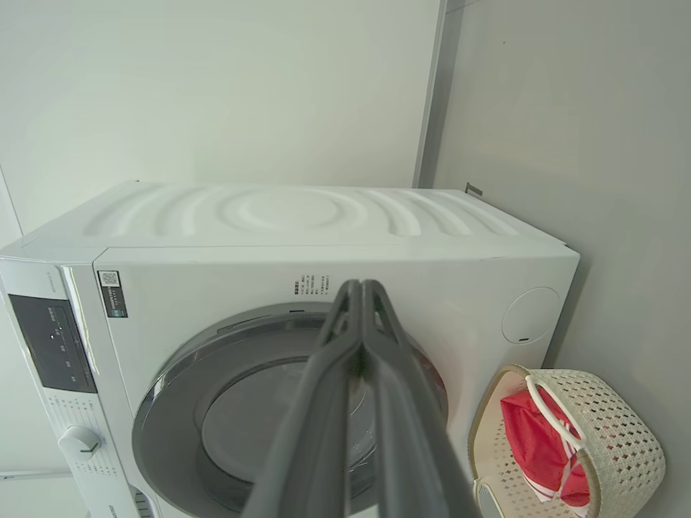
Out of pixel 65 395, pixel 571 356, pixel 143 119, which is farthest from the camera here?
pixel 143 119

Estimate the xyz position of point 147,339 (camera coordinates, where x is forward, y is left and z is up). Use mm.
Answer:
(410, 230, -94)

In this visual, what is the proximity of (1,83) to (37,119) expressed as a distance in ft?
0.294

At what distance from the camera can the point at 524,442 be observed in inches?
19.10

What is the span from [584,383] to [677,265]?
0.569 ft

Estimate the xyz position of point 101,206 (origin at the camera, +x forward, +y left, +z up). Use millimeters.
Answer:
(517, 360, 77)

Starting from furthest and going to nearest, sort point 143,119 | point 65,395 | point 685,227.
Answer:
point 143,119 > point 65,395 > point 685,227

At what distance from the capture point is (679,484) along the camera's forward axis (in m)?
0.379

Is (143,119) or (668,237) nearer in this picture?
(668,237)

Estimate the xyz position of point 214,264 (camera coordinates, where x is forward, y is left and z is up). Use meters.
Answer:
(0.392, 0.145, -0.006)

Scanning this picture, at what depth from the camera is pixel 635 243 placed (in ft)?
1.394

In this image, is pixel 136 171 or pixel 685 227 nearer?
pixel 685 227

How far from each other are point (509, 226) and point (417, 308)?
0.204 metres

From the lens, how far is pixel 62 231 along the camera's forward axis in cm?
43.3

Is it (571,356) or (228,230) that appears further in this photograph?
(571,356)

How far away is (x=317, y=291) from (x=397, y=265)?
0.101 m

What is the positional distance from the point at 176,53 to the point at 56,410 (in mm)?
683

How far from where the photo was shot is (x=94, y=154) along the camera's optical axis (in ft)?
2.574

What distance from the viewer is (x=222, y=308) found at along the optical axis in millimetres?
410

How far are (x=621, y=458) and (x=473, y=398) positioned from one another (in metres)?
0.224

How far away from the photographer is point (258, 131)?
84.1 centimetres

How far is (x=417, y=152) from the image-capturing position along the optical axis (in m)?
0.930

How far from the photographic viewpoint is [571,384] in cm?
43.4
